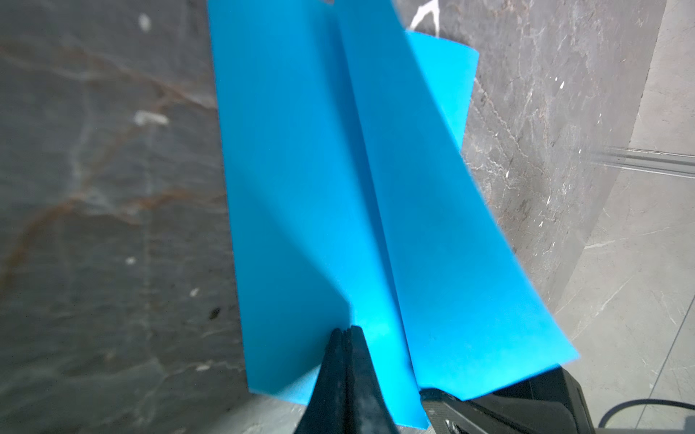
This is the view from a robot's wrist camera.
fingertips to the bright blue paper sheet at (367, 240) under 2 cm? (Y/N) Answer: N
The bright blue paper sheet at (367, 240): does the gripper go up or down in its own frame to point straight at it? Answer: up
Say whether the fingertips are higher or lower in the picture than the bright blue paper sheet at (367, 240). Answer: lower
